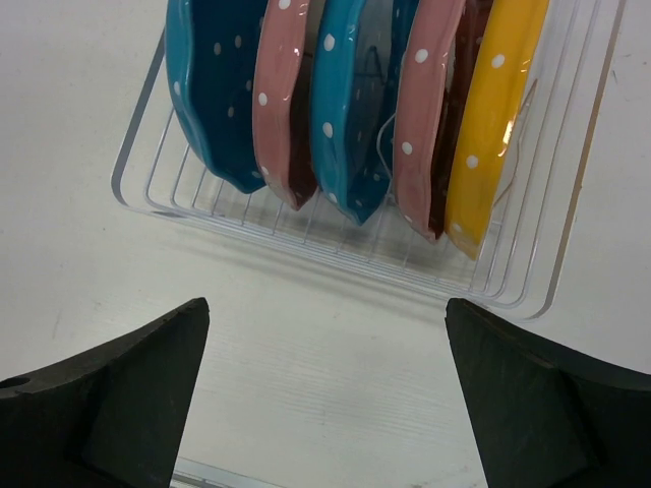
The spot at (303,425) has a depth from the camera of 0.358 m.
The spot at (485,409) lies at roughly 0.113 m from the camera.
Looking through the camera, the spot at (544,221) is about 0.360 m away.
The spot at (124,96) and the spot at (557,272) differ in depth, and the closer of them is the spot at (557,272).
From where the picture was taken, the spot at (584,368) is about 0.080 m away.
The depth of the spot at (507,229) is 0.362 m.
